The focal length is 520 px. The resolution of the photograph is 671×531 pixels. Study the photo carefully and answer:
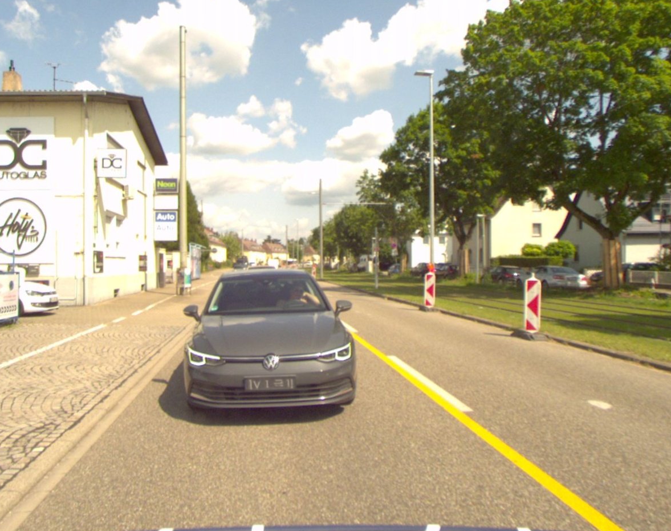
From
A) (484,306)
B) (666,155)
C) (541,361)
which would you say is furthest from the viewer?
(666,155)

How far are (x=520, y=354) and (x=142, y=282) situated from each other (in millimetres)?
19096

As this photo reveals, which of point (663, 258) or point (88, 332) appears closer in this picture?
point (88, 332)

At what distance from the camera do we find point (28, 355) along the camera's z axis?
8.39m

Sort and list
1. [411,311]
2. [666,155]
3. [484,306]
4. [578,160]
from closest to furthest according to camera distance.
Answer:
[411,311] < [484,306] < [666,155] < [578,160]

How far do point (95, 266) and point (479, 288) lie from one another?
75.9ft

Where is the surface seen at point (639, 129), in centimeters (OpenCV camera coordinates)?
(1075, -494, 2084)

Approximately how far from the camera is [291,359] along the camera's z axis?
15.9ft

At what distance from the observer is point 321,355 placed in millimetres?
5004

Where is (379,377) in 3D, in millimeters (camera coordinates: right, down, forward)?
(542, 1565, 7466)

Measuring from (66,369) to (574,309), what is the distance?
1694 cm

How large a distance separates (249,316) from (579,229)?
49979 millimetres

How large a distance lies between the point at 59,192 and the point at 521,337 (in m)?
14.8

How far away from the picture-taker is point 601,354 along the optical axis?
9.64 metres

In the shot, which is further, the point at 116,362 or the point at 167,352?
the point at 167,352

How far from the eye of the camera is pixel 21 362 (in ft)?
25.5

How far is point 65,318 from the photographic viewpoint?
1383cm

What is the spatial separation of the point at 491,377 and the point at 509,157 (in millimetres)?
19967

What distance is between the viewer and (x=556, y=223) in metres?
64.3

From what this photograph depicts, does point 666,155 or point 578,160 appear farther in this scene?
point 578,160

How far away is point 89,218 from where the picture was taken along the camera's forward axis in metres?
16.8

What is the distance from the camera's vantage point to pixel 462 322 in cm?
1508

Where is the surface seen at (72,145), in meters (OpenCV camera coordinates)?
(-9.15, -4.11, 16.64)
